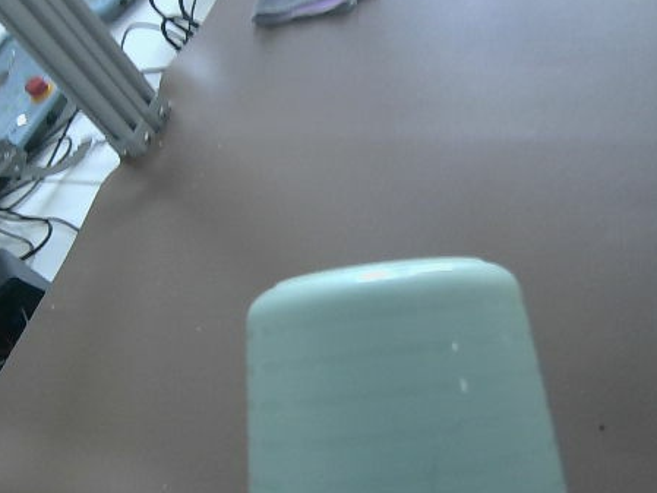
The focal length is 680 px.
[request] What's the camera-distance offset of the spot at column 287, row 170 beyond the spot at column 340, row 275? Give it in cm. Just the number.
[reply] 51.8
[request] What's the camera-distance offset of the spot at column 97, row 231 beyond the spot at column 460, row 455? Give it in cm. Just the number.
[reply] 63.6
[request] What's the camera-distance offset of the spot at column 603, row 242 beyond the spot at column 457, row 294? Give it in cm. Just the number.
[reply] 39.7
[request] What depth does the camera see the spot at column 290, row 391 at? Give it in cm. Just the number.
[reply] 16.0
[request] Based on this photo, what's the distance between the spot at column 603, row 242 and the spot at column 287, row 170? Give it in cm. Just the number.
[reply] 32.5
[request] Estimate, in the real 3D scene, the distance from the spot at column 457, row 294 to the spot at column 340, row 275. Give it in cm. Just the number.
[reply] 8.2
